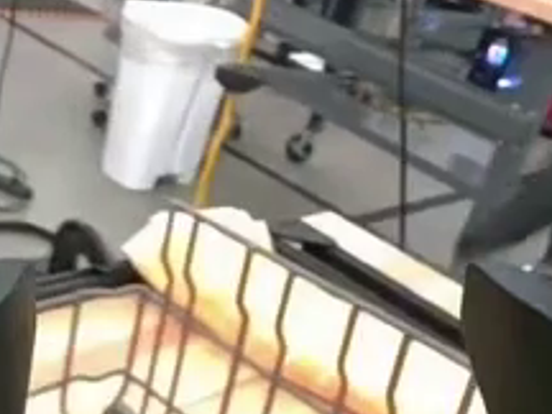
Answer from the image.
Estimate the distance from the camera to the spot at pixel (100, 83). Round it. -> Roughly 4.0 m
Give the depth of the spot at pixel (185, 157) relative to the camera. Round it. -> Roughly 3.1 m
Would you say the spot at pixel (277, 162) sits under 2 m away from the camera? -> No
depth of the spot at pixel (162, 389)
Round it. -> Roughly 0.6 m
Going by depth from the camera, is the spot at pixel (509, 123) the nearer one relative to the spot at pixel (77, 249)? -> No
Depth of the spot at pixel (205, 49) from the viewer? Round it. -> Roughly 2.8 m
